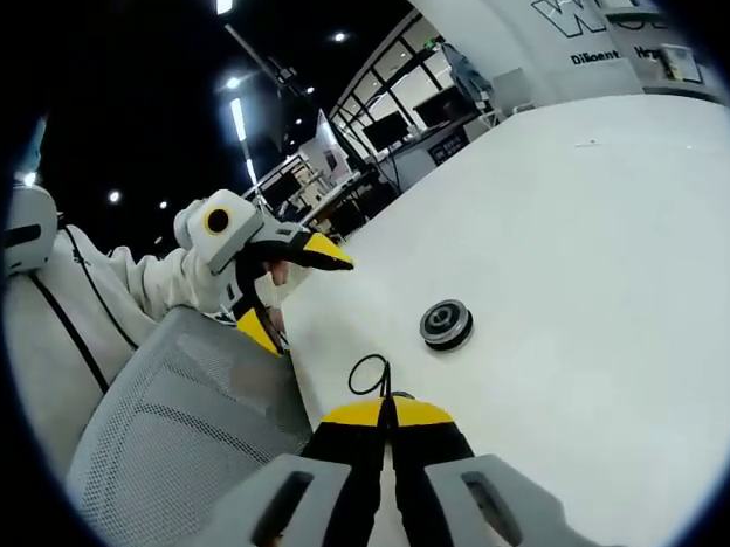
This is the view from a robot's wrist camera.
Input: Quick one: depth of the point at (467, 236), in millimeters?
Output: ~291 millimeters
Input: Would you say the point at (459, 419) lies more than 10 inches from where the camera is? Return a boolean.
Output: false
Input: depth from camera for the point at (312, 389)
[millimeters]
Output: ~248 millimeters
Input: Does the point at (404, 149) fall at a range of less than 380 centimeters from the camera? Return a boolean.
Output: true
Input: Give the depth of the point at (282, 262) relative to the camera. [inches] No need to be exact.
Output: ~11 inches
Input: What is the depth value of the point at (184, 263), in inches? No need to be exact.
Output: ~11 inches
